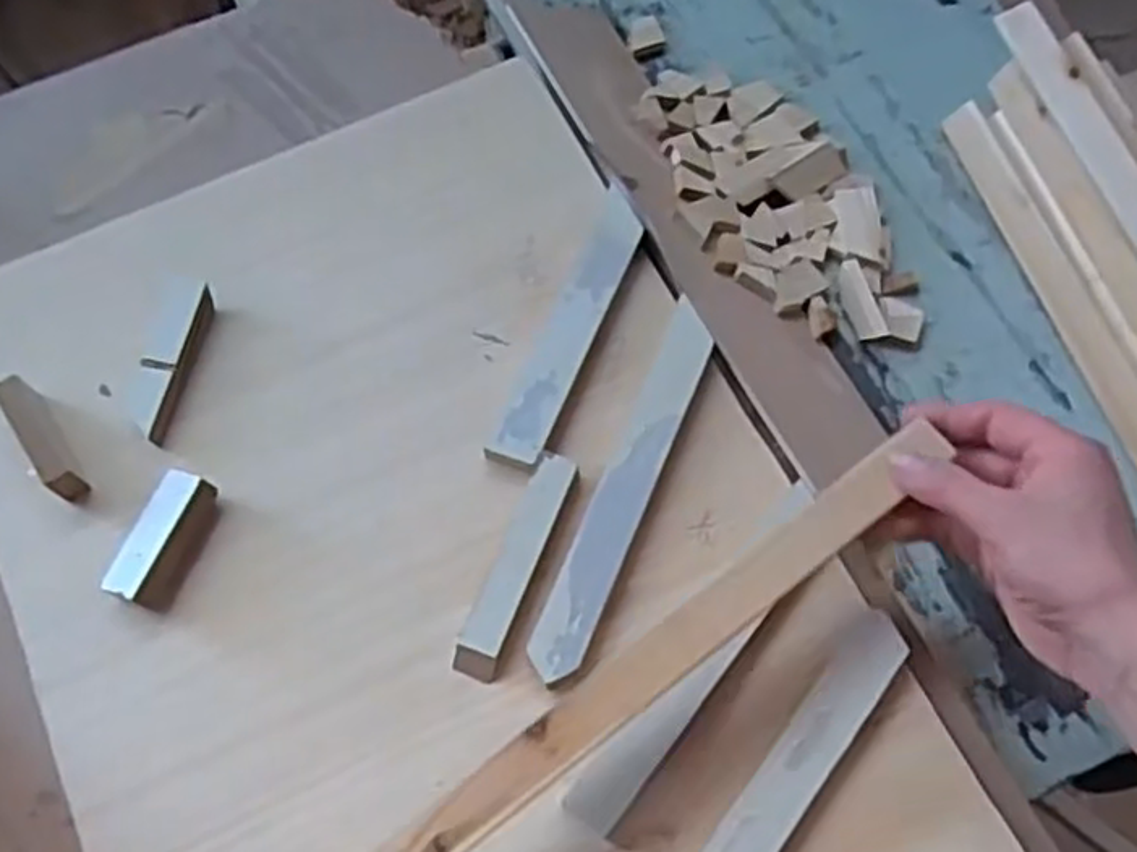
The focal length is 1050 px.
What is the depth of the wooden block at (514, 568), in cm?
58.1
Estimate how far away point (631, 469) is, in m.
0.592
